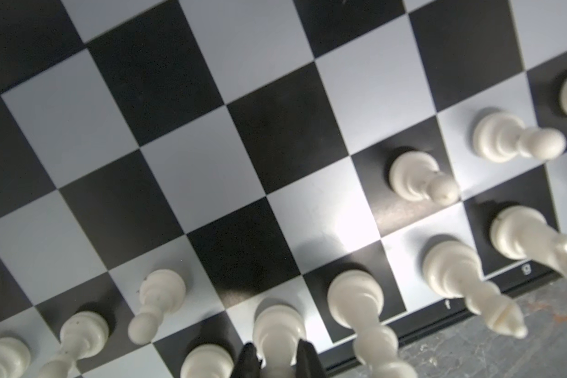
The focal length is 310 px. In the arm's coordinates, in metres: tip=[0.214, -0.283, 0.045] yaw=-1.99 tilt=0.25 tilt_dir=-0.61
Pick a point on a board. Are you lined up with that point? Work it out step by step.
Board: pixel (142, 86)
Spot straight below the gripper: (276, 358)
Offset right in the image ≈ -0.042 m
Offset up in the image ≈ 0.075 m
Image right, in the arm's axes = (cos(yaw), sin(yaw)) = (cos(-1.99), sin(-1.99)) = (-0.407, -0.913)
Image up, in the arm's axes = (-sin(yaw), cos(yaw)) = (0.913, -0.407)
Move = offset right * image right + offset up * image up = -0.042 * (-0.407, -0.913) + 0.075 * (0.913, -0.407) = (0.086, 0.008) m
Target = tip + move = (0.214, -0.283) + (0.086, 0.008) = (0.300, -0.275) m
Length of the move = sqrt(0.086^2 + 0.008^2) = 0.086 m
Lined up (within 0.02 m)? 0.086 >= 0.02, so no
